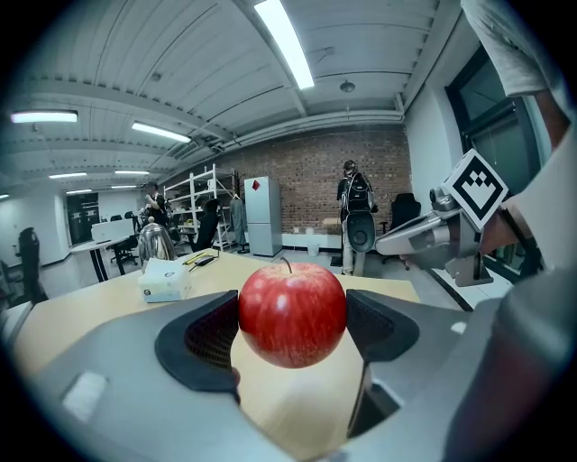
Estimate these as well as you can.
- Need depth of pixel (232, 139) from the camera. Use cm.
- 285.5 centimetres
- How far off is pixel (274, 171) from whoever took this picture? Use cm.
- 286.3 centimetres
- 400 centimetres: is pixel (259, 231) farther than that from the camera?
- No
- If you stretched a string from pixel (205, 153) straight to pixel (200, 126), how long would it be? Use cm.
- 131.4 centimetres
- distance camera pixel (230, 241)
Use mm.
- 3006 millimetres
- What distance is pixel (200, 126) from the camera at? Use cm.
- 202.5 centimetres
